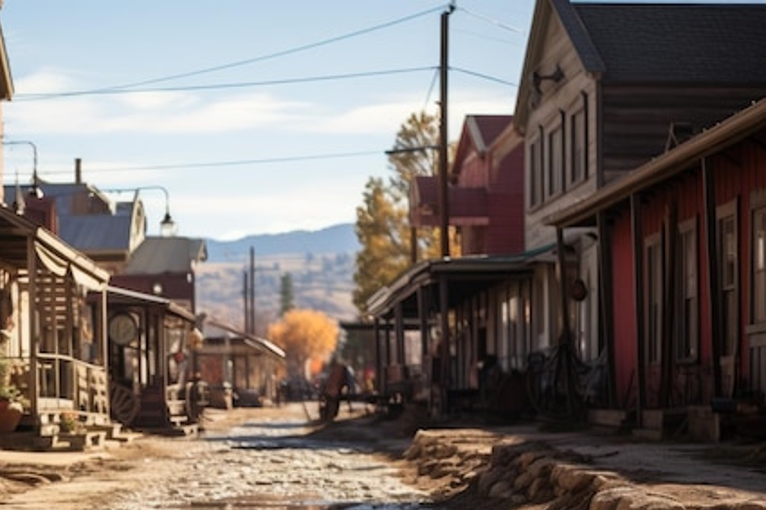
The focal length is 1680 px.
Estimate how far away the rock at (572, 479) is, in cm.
1435.9
